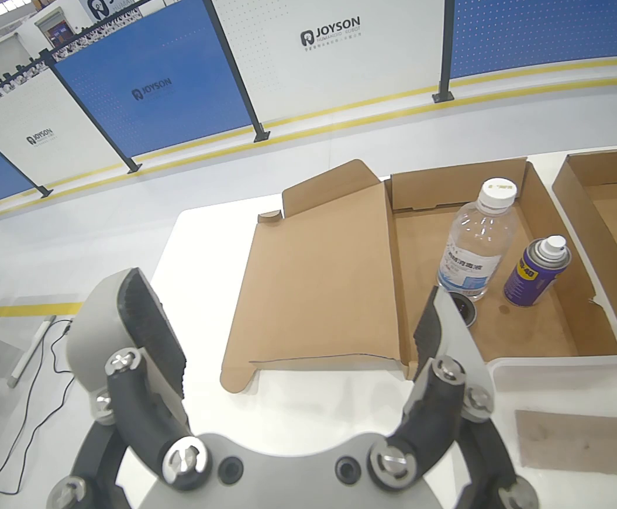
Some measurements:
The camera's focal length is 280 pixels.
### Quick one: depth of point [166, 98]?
About 235.1 cm

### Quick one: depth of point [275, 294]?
About 46.0 cm

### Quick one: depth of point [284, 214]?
About 57.2 cm

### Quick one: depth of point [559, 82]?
About 195.5 cm

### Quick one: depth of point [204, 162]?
About 249.3 cm

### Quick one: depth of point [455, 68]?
About 209.2 cm

